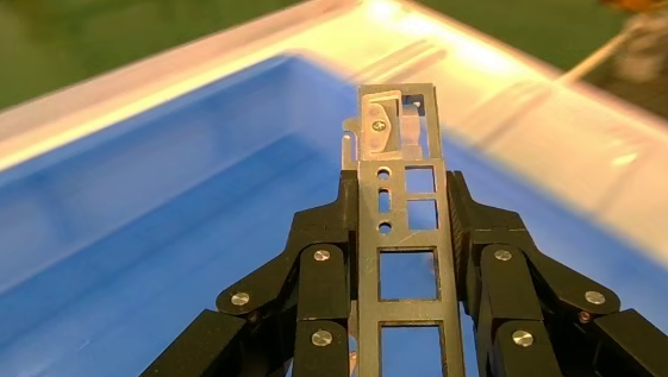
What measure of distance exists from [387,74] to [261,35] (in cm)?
15.0

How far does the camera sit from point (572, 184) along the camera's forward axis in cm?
42.5

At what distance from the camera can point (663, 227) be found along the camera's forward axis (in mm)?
392

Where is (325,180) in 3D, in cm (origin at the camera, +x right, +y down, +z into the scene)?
(-0.6, -0.7, 41.9)

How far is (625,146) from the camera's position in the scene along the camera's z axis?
18.12 inches

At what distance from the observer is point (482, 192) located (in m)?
0.33

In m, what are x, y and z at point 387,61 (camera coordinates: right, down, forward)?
(0.058, -0.136, 0.552)

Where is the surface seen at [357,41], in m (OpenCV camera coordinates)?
(0.027, -0.165, 0.577)

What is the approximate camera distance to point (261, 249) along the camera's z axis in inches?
14.65

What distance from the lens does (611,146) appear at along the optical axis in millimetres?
460

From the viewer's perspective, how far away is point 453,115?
48.8 cm

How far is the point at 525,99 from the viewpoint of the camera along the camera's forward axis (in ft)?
1.67

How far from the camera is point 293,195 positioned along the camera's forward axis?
0.41 metres
